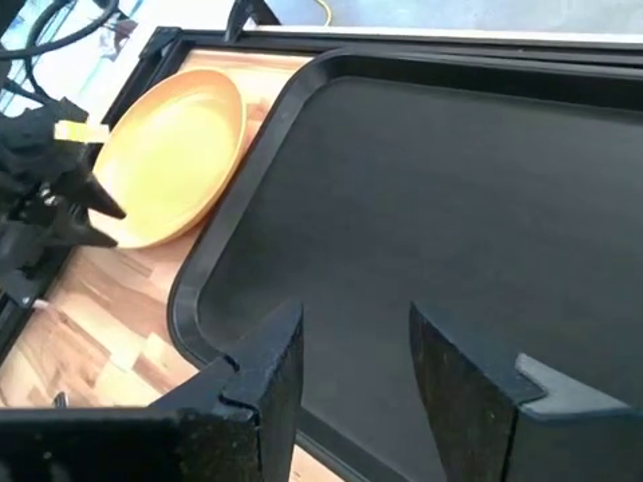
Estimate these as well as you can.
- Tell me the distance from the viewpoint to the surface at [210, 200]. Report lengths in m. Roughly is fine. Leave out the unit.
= 0.46
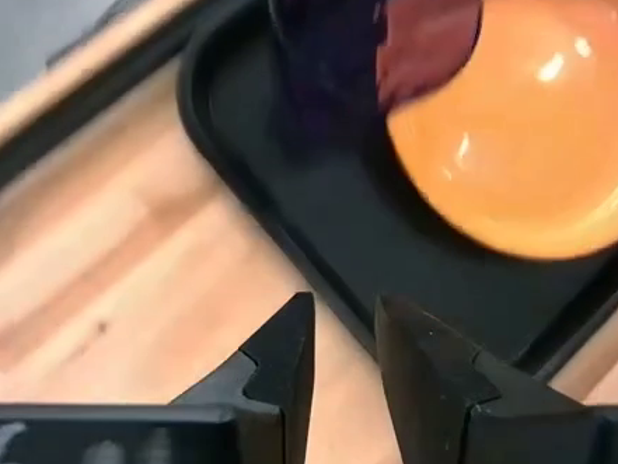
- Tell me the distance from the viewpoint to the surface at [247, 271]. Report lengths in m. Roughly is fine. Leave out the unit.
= 0.32
